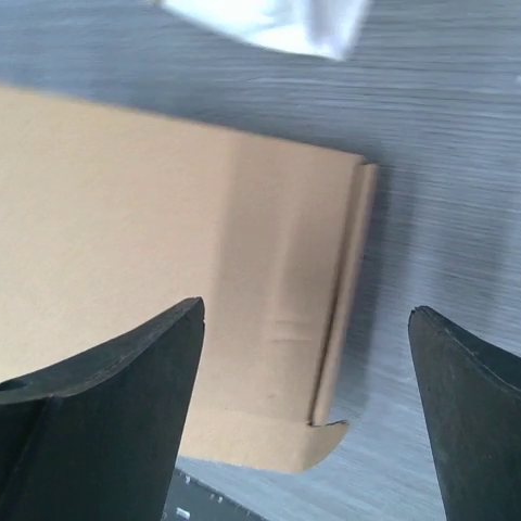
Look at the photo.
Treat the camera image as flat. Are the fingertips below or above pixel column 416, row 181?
below
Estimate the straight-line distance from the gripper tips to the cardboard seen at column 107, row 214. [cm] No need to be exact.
13 centimeters
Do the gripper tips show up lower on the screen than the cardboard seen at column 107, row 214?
yes
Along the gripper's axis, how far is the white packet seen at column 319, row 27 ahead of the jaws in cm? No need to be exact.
15 centimeters
